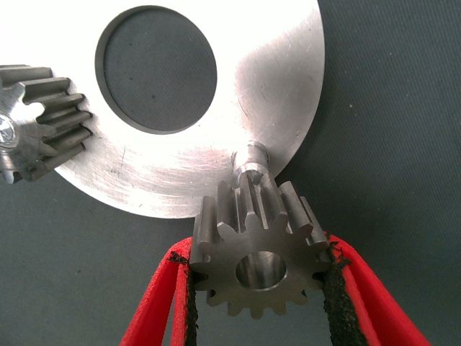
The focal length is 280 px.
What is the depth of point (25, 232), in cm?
15.4
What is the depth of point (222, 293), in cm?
8.3
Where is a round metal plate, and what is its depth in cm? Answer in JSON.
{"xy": [154, 173], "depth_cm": 13.0}
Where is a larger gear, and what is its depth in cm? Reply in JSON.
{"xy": [260, 244], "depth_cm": 7.6}
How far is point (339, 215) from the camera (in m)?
0.147
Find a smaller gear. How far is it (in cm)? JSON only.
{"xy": [42, 131], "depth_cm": 9.6}
